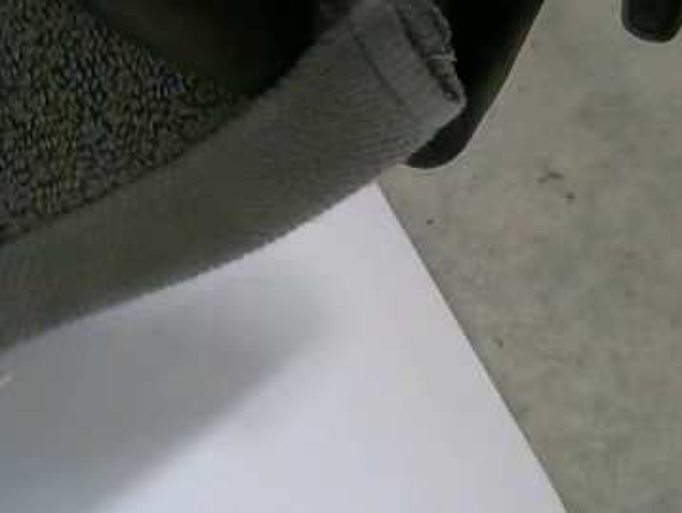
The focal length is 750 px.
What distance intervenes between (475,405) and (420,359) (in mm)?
62

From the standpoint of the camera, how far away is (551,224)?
1.602 feet

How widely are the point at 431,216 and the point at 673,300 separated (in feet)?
0.560

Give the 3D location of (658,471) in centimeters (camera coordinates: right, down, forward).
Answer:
(21.8, 14.9, 49.7)

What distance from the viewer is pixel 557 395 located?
1.676 feet

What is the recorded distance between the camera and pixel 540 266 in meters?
0.497

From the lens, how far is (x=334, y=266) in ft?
1.296

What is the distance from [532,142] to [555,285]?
3.84 inches

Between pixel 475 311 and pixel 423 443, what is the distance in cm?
15.9

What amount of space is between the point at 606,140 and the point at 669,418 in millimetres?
193

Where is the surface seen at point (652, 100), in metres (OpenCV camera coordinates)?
(0.196, -0.098, 0.450)

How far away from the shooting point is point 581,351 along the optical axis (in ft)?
1.637

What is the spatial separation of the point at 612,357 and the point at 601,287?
0.163ft

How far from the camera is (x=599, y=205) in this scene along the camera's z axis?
475 mm

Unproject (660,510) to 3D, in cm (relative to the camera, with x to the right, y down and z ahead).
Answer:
(22.1, 17.7, 50.2)

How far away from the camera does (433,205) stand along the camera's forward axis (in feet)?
1.685

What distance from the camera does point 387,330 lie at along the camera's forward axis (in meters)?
0.413

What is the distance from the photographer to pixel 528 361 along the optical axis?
1.684ft
